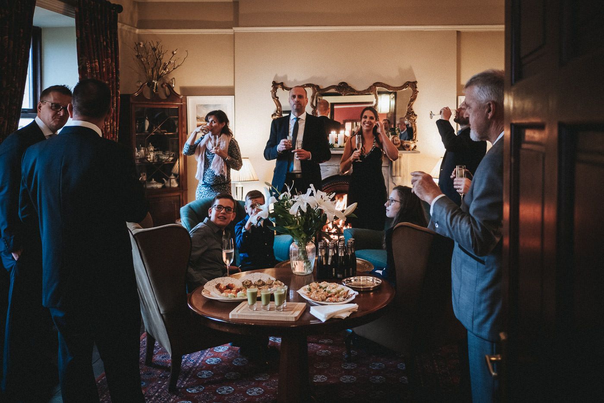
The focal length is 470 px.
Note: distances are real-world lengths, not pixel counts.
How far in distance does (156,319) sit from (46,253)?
0.84 meters

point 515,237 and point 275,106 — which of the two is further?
point 275,106

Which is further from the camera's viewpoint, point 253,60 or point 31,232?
point 253,60

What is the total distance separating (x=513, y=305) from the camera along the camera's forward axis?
0.95m

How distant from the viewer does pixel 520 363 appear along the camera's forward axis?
34.4 inches

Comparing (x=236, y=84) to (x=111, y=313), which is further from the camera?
(x=236, y=84)

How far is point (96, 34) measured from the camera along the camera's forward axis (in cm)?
494

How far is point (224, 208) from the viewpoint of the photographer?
316 centimetres

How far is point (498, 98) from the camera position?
5.09ft

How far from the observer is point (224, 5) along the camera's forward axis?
627 centimetres

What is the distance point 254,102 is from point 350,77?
131 centimetres

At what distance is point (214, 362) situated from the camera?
9.96 feet

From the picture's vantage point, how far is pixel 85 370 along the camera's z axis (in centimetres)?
201

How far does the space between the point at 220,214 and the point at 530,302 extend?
2.51m

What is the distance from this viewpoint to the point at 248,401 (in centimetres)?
251

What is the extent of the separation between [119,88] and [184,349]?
422cm

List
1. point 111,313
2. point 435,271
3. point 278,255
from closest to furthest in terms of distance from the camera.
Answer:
point 111,313, point 435,271, point 278,255

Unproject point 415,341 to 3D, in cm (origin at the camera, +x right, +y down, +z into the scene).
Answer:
(59, 72, 243)

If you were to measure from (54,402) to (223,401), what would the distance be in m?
0.89

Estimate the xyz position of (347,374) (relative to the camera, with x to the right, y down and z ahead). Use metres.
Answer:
(0.28, 1.05, 2.83)

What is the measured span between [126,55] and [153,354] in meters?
4.24

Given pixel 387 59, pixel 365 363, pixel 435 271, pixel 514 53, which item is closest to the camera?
pixel 514 53

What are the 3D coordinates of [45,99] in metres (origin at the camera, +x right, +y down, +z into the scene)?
(-1.39, -0.55, 2.54)
